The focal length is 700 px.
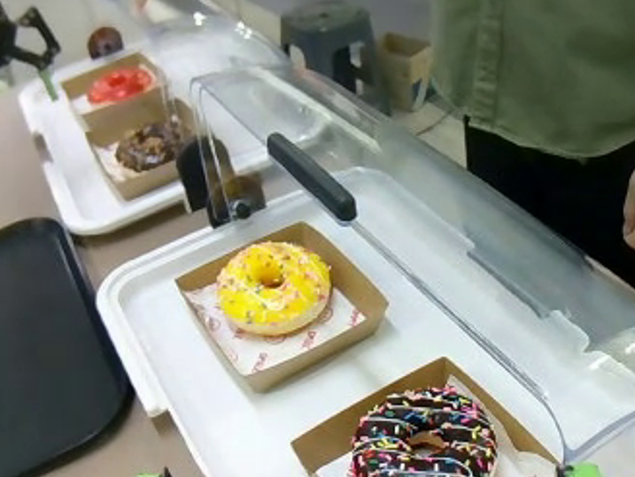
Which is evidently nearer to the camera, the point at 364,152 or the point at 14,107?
the point at 364,152

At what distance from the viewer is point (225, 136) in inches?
24.44

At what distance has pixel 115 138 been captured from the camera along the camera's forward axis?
882mm

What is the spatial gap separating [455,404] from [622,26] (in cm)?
34.2

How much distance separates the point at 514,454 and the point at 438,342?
0.124 meters

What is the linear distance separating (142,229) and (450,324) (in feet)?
1.139

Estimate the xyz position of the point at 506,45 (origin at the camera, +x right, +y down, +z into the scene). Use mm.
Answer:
(174, -183, 625)

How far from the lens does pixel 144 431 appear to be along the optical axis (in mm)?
517

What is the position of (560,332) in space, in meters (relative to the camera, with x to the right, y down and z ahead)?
(0.142, 0.055, 0.393)

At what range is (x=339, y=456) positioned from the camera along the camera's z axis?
1.517 feet

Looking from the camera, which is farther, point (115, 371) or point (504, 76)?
point (504, 76)

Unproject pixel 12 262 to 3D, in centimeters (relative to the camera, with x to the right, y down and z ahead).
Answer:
(-33.1, 2.4, 71.0)

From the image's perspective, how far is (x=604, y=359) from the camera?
0.371 metres

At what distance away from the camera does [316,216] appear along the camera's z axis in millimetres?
688

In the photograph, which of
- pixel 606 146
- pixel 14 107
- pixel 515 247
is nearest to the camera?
pixel 515 247

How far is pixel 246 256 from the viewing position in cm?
59.6

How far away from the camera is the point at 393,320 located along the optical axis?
0.564 m

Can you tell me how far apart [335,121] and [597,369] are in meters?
0.310

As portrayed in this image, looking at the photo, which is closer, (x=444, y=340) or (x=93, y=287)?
(x=444, y=340)

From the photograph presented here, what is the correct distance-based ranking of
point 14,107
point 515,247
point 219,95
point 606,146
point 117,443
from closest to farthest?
point 515,247
point 117,443
point 219,95
point 606,146
point 14,107

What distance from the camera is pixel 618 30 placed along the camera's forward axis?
0.531 m

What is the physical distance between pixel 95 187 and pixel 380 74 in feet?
5.315

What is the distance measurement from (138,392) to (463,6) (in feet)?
1.508
